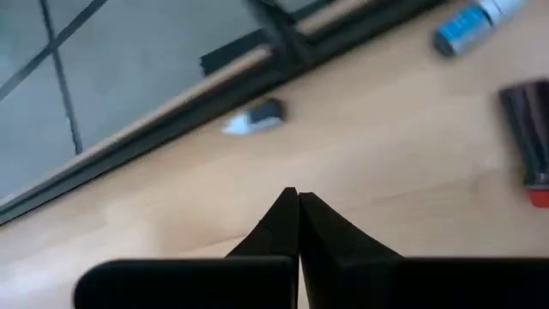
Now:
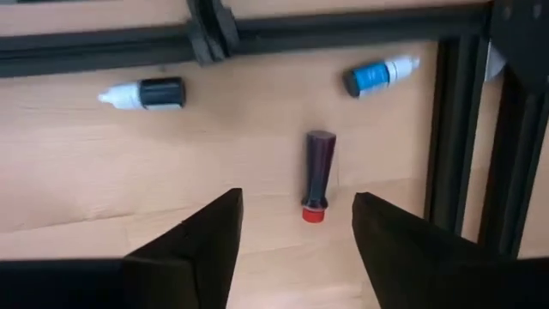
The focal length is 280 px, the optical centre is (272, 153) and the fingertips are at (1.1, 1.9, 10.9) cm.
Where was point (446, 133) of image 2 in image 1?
out of view
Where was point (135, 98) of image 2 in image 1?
[245, 121]
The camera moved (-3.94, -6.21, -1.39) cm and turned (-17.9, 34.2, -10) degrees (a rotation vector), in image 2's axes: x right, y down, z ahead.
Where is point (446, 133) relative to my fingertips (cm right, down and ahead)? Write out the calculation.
In image 1: out of view, so can't triangulate
Depth by eye ~ 19.7 cm
Right of the camera ~ 12.4 cm
Down from the camera ~ -1.4 cm
Offset = (right, down, depth) - fingertips = (12.4, -1.4, 19.7) - (1.1, 1.9, 10.9) = (11.3, -3.3, 8.8) cm
Between the fingers? no
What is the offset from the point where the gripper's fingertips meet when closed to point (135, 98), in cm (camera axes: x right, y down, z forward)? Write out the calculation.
In image 1: (245, 121)
Lens distortion: small
With the camera's turn undone = (245, 121) rotated by (17.9, -34.2, 10) degrees = (42, -28)
Shift in y = -28 - 98 = -126 px
Pixels from centre = -28 - 153 = -181 px
Depth = (focal length * move down - pixels from centre * move ahead) / shift = (280 * (-6.21) - (-181) * (-1.39)) / (-126) = (-1738.8 - 251.59) / (-126) = -1990.39 / (-126) = 15.8 cm
Right of the camera = (x - centre x) * depth / focal length = (135 - 272) * 15.8 / 280 = -7.7 cm
Down from the camera = (y - centre y) * depth / focal length = (98 - 153) * 15.8 / 280 = -3.1 cm
Offset = (right, down, depth) - fingertips = (-7.7, -3.1, 15.8) - (1.1, 1.9, 10.9) = (-8.8, -5.0, 4.9) cm
Between the fingers? no
